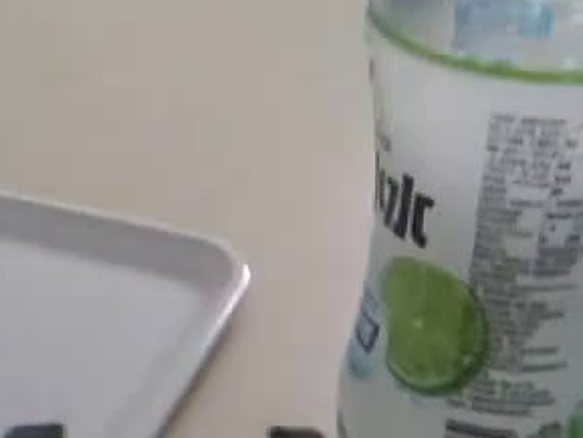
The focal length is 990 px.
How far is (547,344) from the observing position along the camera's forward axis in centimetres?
23.0

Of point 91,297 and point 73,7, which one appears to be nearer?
point 91,297

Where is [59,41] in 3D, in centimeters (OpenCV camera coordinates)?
(-13.2, -10.2, 55.8)

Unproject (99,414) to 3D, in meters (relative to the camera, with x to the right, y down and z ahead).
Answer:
(-0.059, 0.060, 0.300)

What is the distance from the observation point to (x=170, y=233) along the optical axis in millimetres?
370

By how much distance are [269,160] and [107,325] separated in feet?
0.446

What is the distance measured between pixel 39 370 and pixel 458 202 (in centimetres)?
16.5

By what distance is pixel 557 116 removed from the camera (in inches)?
7.64

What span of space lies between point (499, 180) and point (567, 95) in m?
0.022

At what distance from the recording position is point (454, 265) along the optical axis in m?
0.222

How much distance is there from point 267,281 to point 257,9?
0.952ft

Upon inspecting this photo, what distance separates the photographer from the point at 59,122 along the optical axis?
0.472 m

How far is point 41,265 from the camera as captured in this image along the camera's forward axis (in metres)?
0.369

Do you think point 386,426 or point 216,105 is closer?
point 386,426

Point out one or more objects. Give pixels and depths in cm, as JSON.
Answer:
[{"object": "bottle", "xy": [521, 180], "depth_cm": 20.4}]

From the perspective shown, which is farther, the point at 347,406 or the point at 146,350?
the point at 146,350

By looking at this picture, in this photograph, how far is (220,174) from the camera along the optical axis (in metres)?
0.432

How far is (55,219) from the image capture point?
388mm
